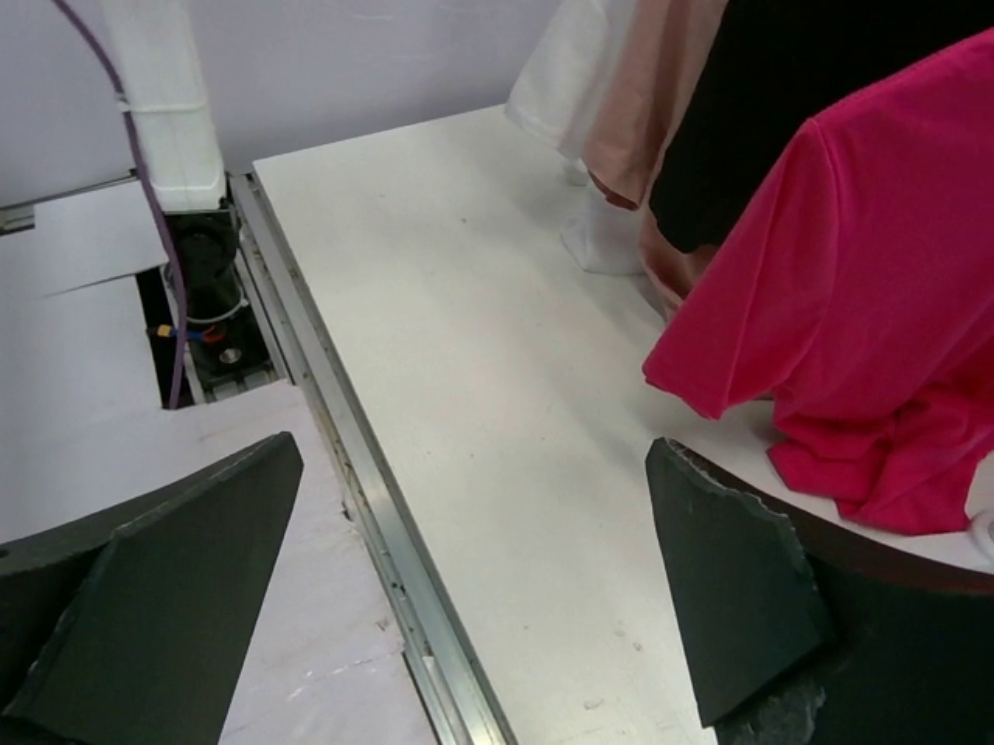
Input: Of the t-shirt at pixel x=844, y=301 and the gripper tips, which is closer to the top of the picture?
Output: the t-shirt at pixel x=844, y=301
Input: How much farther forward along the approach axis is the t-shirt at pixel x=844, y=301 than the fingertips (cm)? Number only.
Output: 20.6
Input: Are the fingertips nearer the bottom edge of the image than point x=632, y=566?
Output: no
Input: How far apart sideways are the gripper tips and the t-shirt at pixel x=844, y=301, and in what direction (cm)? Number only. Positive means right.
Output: 22.9
